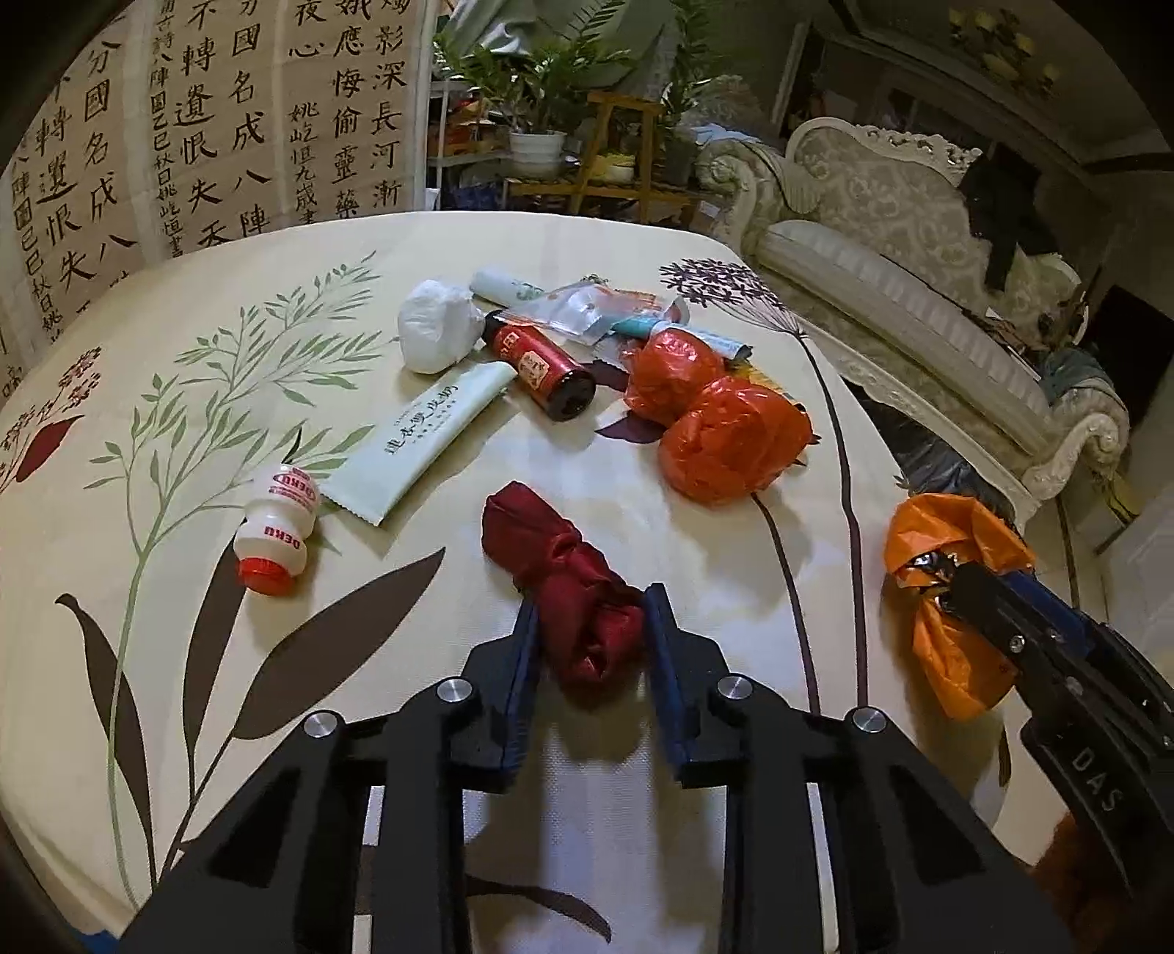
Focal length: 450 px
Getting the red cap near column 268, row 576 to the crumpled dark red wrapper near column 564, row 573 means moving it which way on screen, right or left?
right
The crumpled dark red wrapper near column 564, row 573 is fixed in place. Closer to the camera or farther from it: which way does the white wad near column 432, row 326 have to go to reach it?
closer
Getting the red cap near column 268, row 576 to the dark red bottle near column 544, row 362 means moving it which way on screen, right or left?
right
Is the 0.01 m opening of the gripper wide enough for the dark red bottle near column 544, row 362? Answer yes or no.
no
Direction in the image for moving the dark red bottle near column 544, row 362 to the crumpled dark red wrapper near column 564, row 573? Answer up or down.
down
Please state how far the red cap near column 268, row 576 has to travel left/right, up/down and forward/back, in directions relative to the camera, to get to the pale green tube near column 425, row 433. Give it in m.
right 0.035 m, up 0.047 m, forward 0.051 m
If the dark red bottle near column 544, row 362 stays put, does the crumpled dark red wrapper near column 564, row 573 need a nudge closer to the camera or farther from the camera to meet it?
farther
